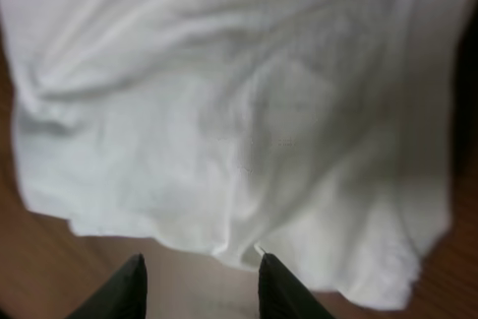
Is the white cloth at column 231, row 124 on the gripper's line, within 5 cm?
Answer:
Yes
From the fingertips, how far forward (along the gripper axis) is the white cloth at column 231, row 124? Answer in a sentence.
Answer:
For the fingertips to be even with the white cloth at column 231, row 124, the arm must advance 9.5 cm.
